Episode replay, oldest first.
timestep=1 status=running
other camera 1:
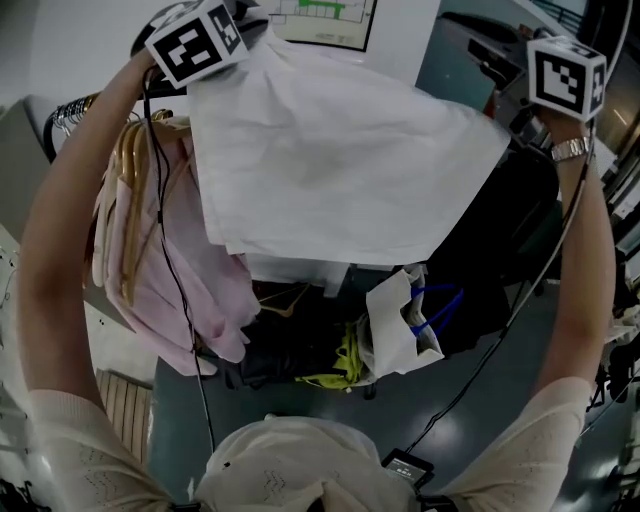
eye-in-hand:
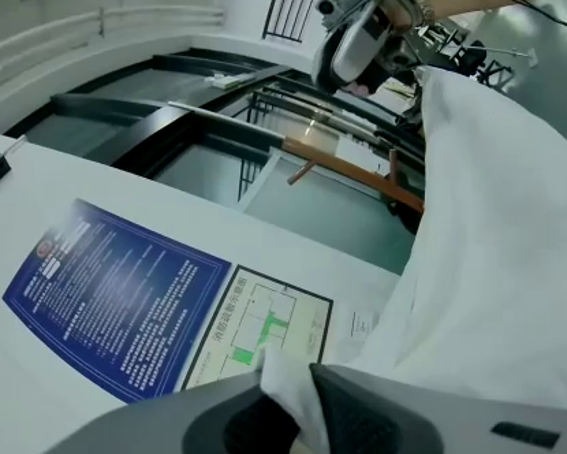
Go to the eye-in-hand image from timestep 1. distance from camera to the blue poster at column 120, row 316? 29.1 cm
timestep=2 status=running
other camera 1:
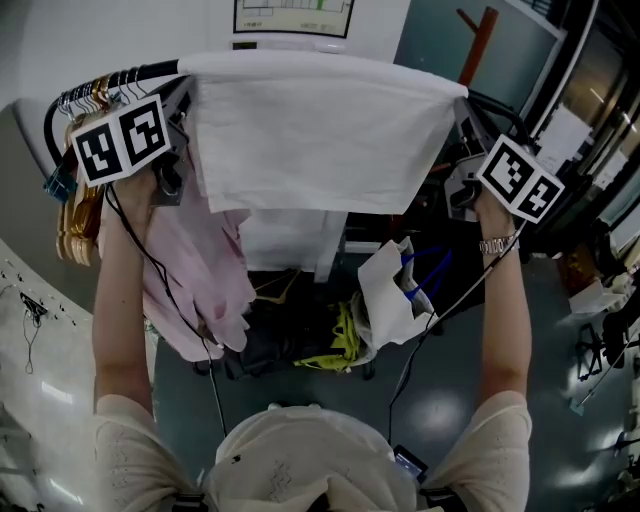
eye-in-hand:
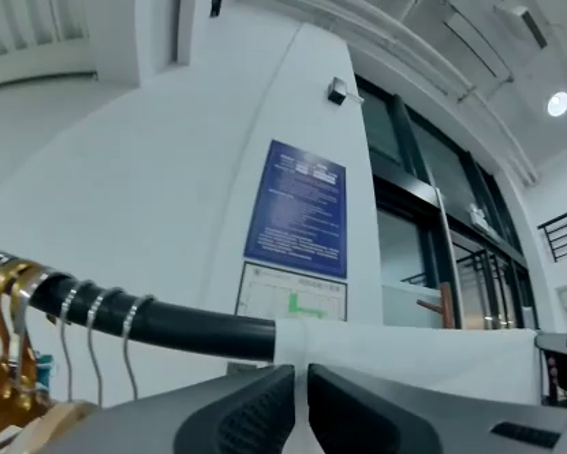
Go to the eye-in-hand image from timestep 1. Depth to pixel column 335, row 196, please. 126.8 cm
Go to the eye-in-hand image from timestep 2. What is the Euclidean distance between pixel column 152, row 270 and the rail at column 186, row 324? 42.9 cm
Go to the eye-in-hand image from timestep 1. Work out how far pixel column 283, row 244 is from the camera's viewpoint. 47.0 cm
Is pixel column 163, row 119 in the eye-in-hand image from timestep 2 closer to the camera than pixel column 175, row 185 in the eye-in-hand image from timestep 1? yep
